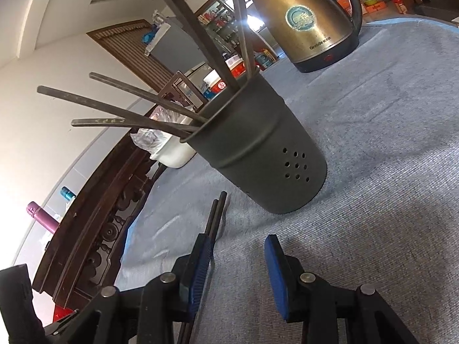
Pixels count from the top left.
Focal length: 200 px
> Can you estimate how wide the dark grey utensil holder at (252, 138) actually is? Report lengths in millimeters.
67
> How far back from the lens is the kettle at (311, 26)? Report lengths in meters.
0.24
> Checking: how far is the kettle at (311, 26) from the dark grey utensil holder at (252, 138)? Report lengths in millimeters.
287
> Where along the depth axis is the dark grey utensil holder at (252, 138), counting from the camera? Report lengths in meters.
0.12
